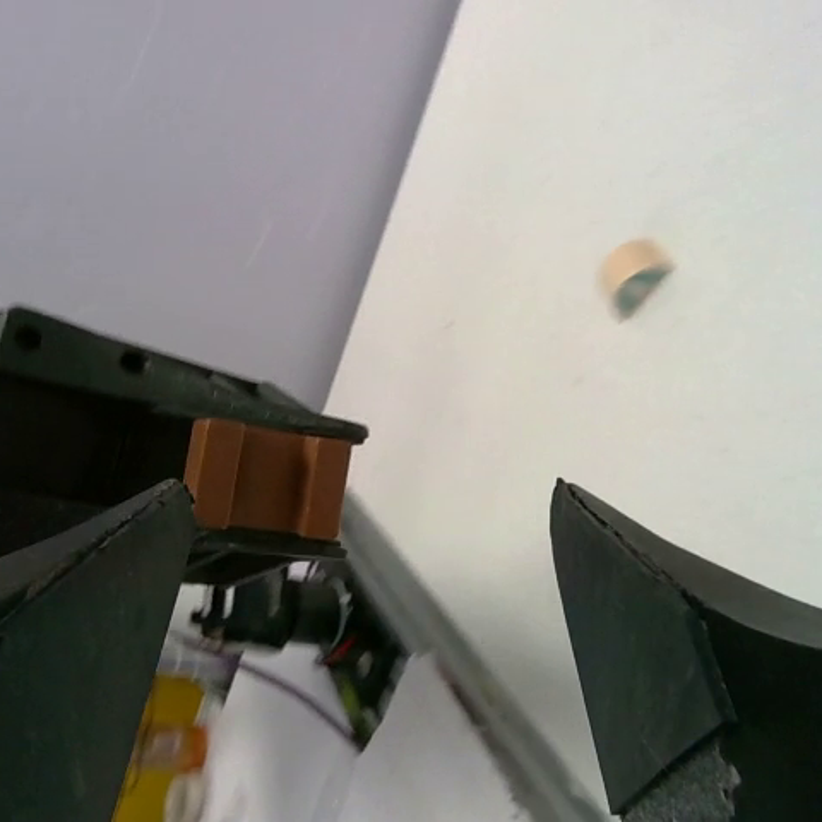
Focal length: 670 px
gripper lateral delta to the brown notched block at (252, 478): 3.7cm left
